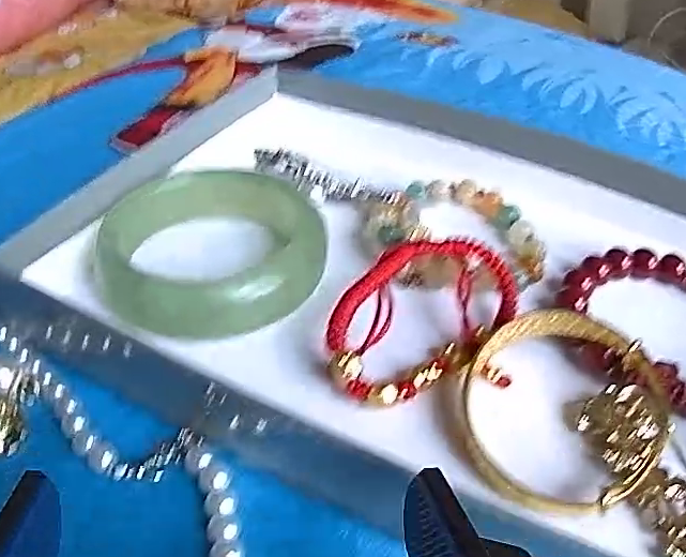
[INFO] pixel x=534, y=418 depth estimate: 18 centimeters.
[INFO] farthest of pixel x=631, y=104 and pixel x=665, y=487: Pixel x=631, y=104.
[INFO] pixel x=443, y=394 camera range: 18 centimeters.
